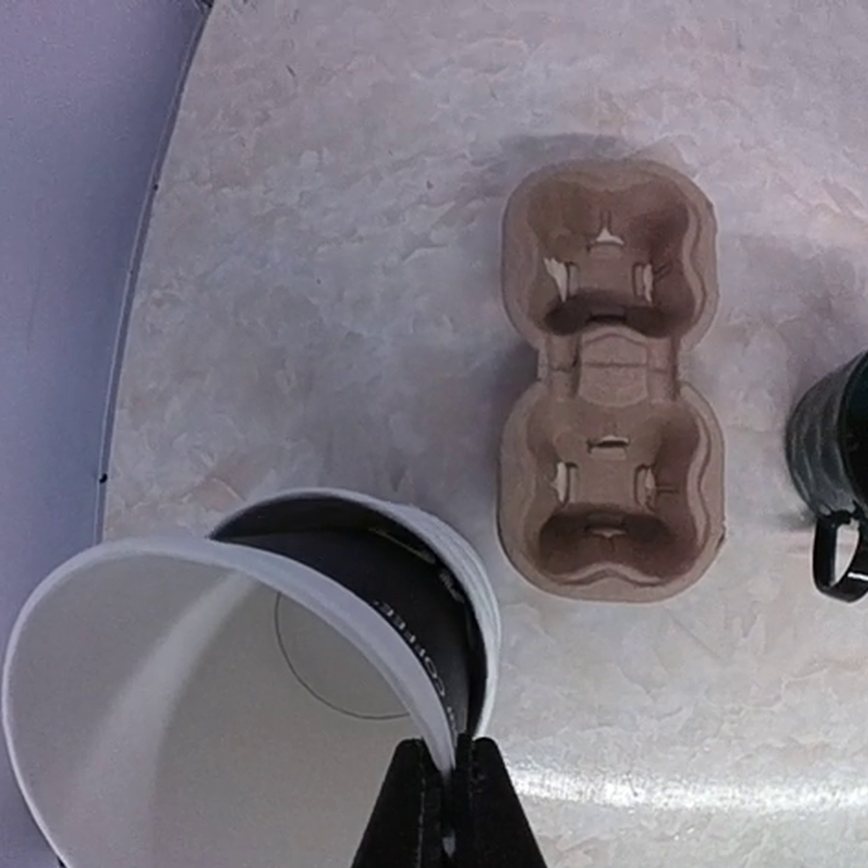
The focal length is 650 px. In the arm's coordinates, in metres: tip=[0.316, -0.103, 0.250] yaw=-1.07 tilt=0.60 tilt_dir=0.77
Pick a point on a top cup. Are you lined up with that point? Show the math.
Top cup: pixel (214, 719)
Where the gripper would land if it went straight down: (524, 595)
Error right in the image ≈ -0.068 m
Error up in the image ≈ -0.012 m
Image right, in the arm's axes = (cos(yaw), sin(yaw)) = (cos(-1.07), sin(-1.07)) = (0.480, -0.877)
Image up, in the arm's axes = (-sin(yaw), cos(yaw)) = (0.877, 0.480)
Move = error right × image right + error up × image up = -0.068 × (0.480, -0.877) + (-0.012) × (0.877, 0.480) = (-0.043, 0.054) m
Goal = tip + move = (0.316, -0.103) + (-0.043, 0.054) = (0.273, -0.049) m
Distance to move = √((-0.043)² + 0.054²) = 0.069 m
Lined up (within 0.02 m)? 0.069 ≥ 0.02, so no
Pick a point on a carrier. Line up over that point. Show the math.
Carrier: pixel (609, 376)
Where the gripper would land if it went straight down: (524, 595)
Error right in the image ≈ 0.045 m
Error up in the image ≈ 0.103 m
Image right, in the arm's axes = (cos(yaw), sin(yaw)) = (cos(-1.07), sin(-1.07)) = (0.480, -0.877)
Image up, in the arm's axes = (-sin(yaw), cos(yaw)) = (0.877, 0.480)
Move = error right × image right + error up × image up = 0.045 × (0.480, -0.877) + 0.103 × (0.877, 0.480) = (0.112, 0.010) m
Goal = tip + move = (0.316, -0.103) + (0.112, 0.010) = (0.428, -0.093) m
Distance to move = √(0.112² + 0.010²) = 0.112 m
Lined up to begin with (within 0.02 m)? 0.112 ≥ 0.02, so no
